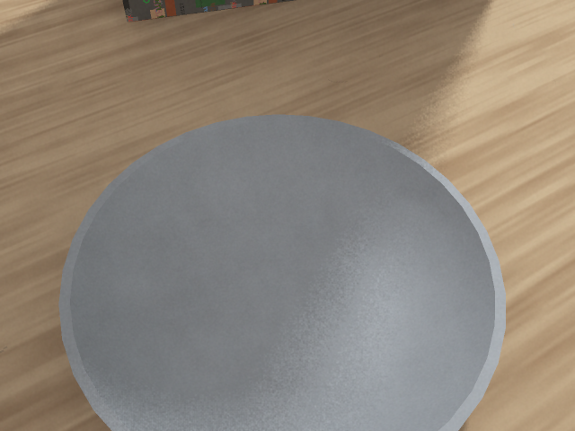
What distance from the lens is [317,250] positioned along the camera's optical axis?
0.203 meters

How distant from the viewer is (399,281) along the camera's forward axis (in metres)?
0.195

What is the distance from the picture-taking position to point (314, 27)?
286 mm

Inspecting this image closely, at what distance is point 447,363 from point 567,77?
0.165m

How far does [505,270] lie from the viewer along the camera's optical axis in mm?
205

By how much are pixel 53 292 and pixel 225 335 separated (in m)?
0.060

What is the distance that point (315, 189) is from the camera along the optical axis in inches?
8.44

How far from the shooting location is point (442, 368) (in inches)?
6.63

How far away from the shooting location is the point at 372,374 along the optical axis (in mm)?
176

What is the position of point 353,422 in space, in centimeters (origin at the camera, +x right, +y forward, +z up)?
(1.8, 16.4, -5.7)

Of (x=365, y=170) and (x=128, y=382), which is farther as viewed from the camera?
(x=365, y=170)

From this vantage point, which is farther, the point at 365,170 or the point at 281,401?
the point at 365,170

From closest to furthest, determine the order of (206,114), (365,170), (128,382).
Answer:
(128,382)
(365,170)
(206,114)

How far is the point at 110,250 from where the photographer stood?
18.6cm

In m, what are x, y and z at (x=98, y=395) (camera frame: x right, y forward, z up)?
(-0.048, 0.150, -0.045)

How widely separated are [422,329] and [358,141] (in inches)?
2.70

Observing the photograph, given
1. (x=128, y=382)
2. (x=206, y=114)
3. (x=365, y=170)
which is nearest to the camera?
(x=128, y=382)

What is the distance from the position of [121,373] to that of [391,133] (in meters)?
0.142

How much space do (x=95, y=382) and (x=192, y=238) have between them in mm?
63

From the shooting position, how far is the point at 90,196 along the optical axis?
0.220 m

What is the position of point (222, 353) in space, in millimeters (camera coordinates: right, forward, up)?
(-20, 180, -41)

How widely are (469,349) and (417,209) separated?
0.053 m

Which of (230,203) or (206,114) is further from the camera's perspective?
(206,114)
